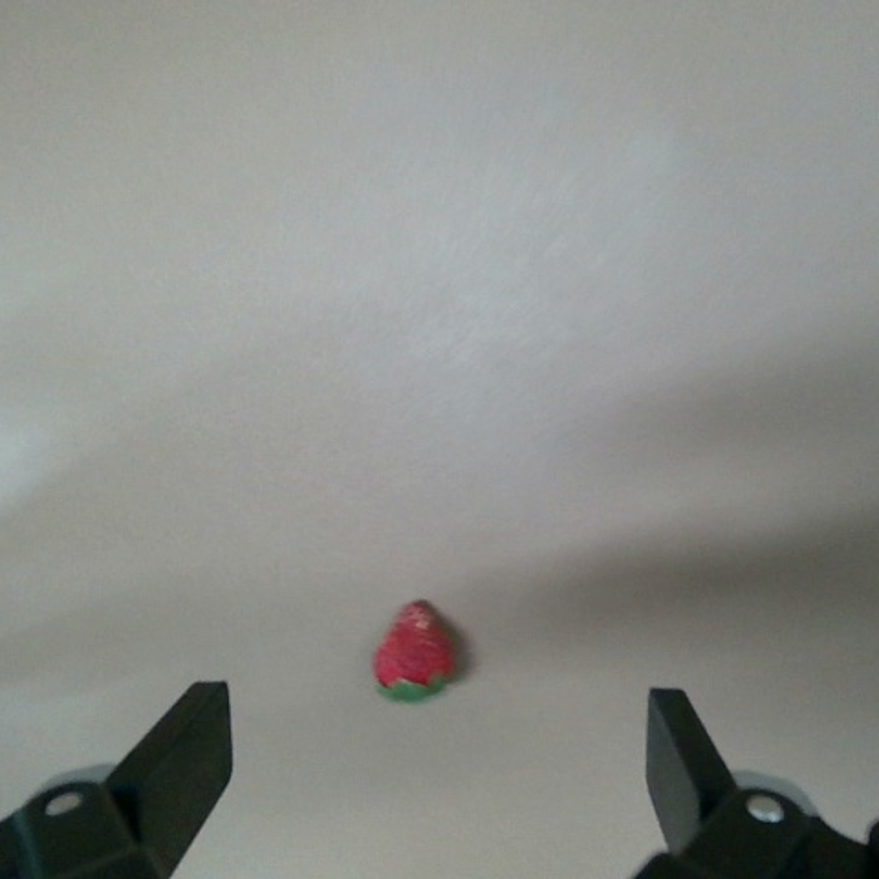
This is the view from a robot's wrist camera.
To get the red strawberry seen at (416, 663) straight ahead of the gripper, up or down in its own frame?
Shift down.
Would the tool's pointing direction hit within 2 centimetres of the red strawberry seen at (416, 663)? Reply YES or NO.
NO
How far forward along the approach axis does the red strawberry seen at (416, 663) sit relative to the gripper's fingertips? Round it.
That'd be 12 centimetres.
